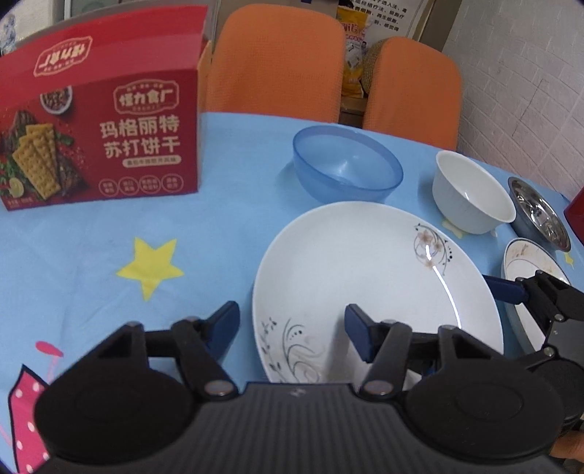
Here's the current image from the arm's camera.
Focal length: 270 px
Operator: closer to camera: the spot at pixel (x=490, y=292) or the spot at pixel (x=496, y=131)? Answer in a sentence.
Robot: Of the two, the spot at pixel (x=490, y=292) and the spot at pixel (x=496, y=131), the one nearest the camera is the spot at pixel (x=490, y=292).
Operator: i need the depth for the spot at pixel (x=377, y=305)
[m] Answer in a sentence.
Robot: The distance from the camera to the spot at pixel (x=377, y=305) is 0.18 m.
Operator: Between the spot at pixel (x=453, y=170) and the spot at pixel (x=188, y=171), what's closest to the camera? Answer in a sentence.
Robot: Between the spot at pixel (x=453, y=170) and the spot at pixel (x=188, y=171), the one closer to the camera is the spot at pixel (x=188, y=171).
